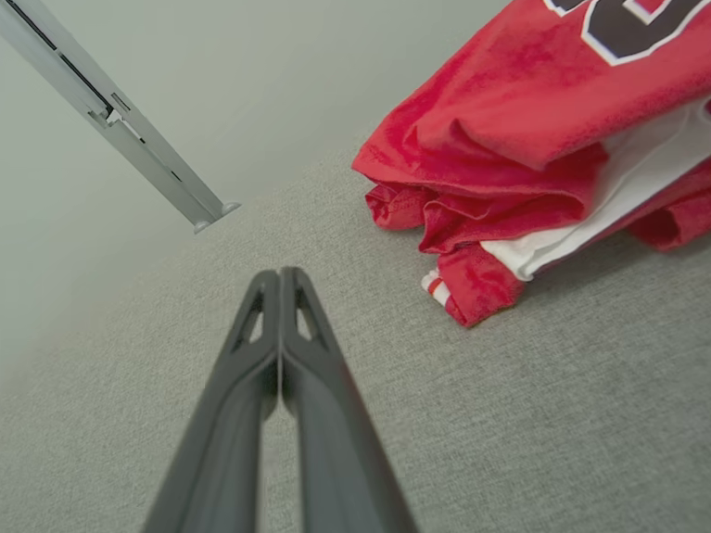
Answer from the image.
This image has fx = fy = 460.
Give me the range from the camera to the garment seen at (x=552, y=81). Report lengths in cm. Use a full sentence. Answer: The garment seen at (x=552, y=81) has a depth from the camera of 22.2 cm.
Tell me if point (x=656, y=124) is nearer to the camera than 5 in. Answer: no
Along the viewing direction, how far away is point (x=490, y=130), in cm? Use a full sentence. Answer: From where the picture was taken, point (x=490, y=130) is about 19.9 cm away.
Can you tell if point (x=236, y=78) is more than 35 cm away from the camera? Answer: yes
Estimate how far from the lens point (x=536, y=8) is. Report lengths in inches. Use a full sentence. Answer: From where the picture was taken, point (x=536, y=8) is about 9.3 in away.
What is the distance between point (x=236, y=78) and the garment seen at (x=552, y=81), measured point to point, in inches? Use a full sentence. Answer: The distance of point (x=236, y=78) from the garment seen at (x=552, y=81) is about 22.7 in.
